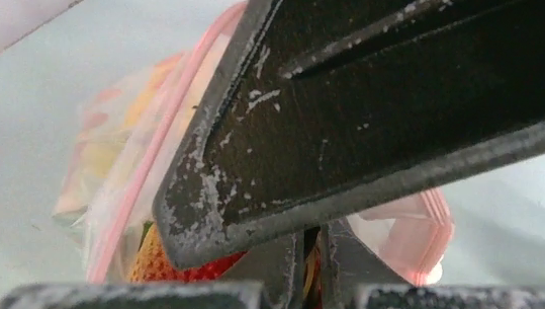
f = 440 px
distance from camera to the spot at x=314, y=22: 0.068 meters
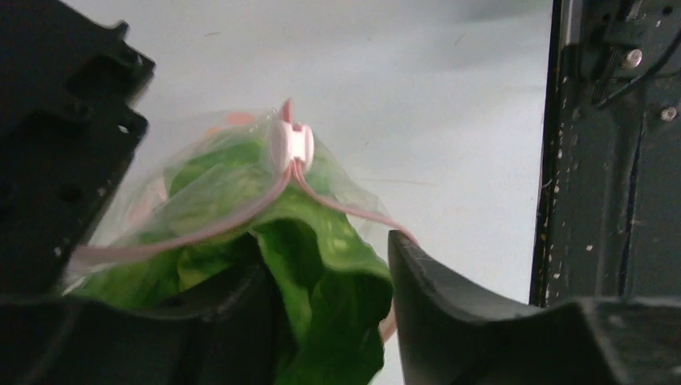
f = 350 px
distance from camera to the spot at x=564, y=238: 0.325 meters
